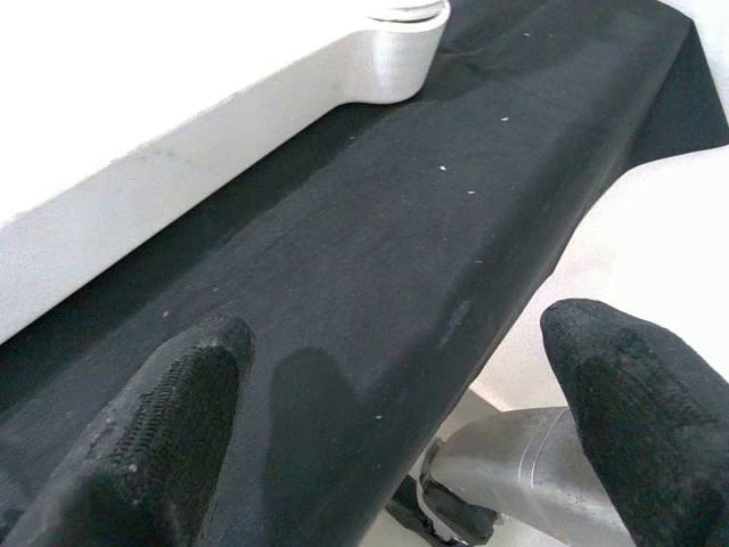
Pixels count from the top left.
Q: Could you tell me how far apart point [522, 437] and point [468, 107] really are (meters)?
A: 0.294 m.
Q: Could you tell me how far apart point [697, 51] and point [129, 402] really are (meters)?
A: 0.422 m.
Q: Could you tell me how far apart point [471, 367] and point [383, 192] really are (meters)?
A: 0.079 m.
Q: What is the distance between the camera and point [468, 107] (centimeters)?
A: 23.1 cm.
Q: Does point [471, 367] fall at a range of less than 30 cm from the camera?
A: Yes.
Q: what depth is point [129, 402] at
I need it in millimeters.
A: 68 mm.
